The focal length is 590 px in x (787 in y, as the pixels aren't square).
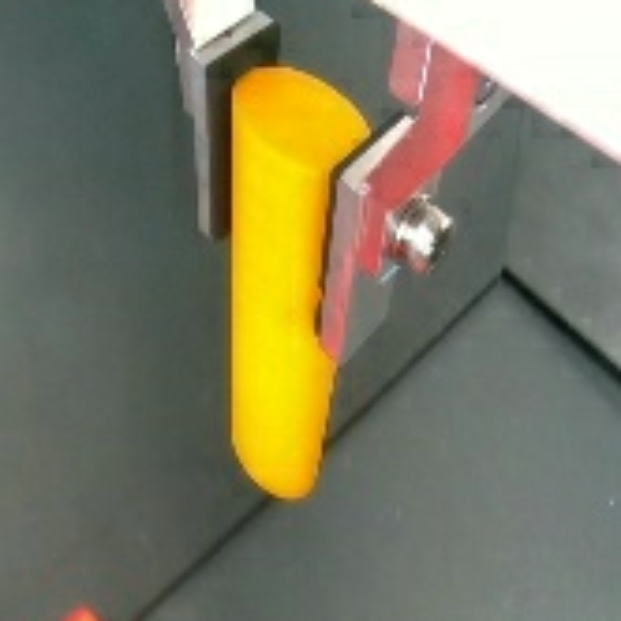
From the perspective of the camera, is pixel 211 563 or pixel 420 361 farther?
pixel 420 361

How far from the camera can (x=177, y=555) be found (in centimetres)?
26.1

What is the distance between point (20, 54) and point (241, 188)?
0.143 meters

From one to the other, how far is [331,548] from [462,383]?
0.112 m

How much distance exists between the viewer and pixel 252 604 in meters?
0.267

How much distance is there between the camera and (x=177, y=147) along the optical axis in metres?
0.263

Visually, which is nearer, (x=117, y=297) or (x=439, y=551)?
(x=117, y=297)

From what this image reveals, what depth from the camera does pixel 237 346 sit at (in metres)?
0.169

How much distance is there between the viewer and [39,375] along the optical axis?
229 mm

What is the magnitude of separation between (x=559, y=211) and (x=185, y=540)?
263mm

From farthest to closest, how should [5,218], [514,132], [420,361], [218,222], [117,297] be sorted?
[514,132] → [420,361] → [117,297] → [5,218] → [218,222]

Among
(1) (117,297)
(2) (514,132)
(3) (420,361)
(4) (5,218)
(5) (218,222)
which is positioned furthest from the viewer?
(2) (514,132)

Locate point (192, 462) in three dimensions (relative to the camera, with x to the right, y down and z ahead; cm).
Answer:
(-5.5, 5.3, 26.6)

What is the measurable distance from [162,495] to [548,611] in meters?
0.186

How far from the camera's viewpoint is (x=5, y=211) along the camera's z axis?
0.733 feet

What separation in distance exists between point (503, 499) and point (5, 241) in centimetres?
25.4

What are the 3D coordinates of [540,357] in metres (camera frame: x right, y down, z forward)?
(0.135, 0.022, 0.361)

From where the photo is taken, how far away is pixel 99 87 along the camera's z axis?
0.244 m

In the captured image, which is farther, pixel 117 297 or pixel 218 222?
pixel 117 297

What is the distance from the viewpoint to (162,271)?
10.23 inches

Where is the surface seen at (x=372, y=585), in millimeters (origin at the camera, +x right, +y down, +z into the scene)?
(30, 99, 278)

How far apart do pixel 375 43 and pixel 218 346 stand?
13.3cm

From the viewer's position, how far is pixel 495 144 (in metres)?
0.366
